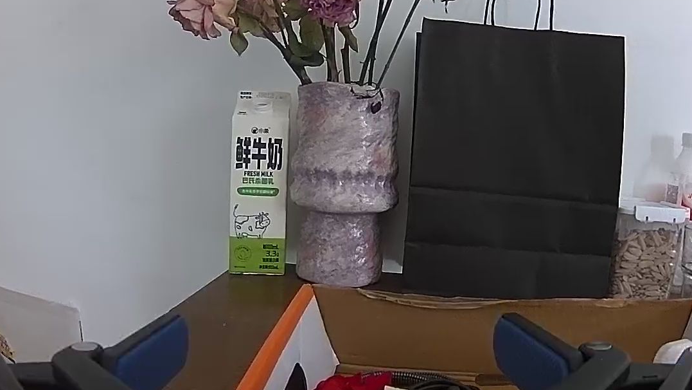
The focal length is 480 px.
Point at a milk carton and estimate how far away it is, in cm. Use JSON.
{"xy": [261, 112], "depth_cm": 58.4}
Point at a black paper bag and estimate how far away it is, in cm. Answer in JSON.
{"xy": [518, 115], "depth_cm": 52.0}
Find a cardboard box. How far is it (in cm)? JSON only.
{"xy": [329, 330], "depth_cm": 35.2}
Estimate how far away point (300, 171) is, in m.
0.567
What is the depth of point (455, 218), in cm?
53.7
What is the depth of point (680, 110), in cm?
56.9
